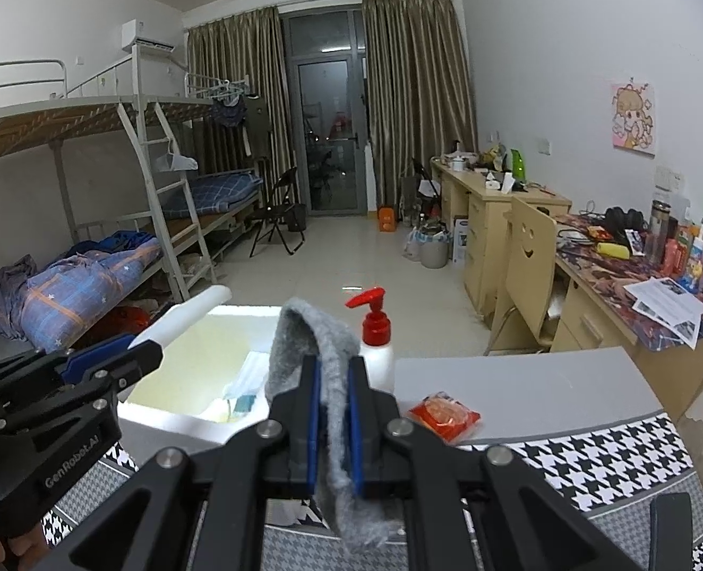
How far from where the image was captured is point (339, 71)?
3205 mm

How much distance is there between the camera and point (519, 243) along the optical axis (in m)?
1.102

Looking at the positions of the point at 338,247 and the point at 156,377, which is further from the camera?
the point at 338,247

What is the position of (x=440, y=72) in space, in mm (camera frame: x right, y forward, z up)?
(1028, 2955, 2348)

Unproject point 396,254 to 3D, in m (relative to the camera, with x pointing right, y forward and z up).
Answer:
(0.399, 2.835, 0.271)

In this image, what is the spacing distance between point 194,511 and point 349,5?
4194 millimetres

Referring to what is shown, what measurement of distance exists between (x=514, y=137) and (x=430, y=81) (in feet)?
4.495

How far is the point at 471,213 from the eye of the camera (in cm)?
188.0

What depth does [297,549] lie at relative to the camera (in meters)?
0.238

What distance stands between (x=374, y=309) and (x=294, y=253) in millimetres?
2750

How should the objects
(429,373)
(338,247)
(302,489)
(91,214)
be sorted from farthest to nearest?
(338,247) > (91,214) > (429,373) > (302,489)

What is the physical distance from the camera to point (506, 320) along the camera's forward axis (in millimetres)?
1382

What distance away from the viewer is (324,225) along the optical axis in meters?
3.719

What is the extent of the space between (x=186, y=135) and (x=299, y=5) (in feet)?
6.954

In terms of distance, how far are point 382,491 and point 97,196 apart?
9.997 ft

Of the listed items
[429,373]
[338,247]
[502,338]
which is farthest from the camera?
[338,247]

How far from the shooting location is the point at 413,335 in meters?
1.801

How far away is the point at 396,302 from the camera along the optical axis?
2.114 meters

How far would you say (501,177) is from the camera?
6.249 feet

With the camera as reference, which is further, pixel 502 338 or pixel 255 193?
pixel 255 193

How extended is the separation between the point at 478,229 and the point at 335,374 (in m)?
1.873

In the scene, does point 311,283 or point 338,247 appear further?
point 338,247

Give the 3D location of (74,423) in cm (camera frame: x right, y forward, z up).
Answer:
(-10.9, 8.5, -5.6)
